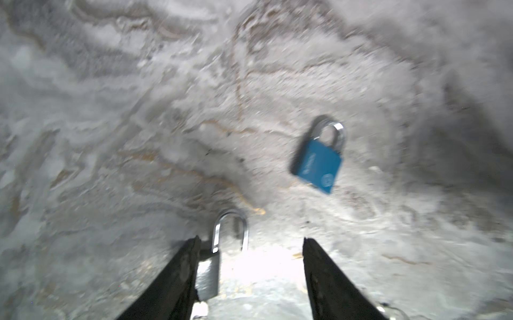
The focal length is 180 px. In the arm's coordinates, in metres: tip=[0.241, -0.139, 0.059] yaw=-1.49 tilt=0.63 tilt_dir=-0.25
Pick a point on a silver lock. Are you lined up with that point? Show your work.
Silver lock: at (206, 272)
Going straight down, the gripper lands at: (235, 225)
Gap right in the picture ≈ -0.022 m
Gap up in the picture ≈ -0.026 m
Picture right, in the arm's axes = (cos(yaw), sin(yaw)) = (cos(-1.49), sin(-1.49)) = (0.081, -0.997)
Picture up, in the arm's axes = (-sin(yaw), cos(yaw)) = (0.997, 0.081)
Move = gap right × picture right + gap up × picture up = -0.022 × (0.081, -0.997) + (-0.026) × (0.997, 0.081) = (-0.028, 0.020) m
Target = tip + move = (0.241, -0.139) + (-0.028, 0.020) = (0.213, -0.119) m
Distance to move = √((-0.028)² + 0.020²) = 0.034 m
Lined up (within 0.02 m)? 0.034 ≥ 0.02, so no
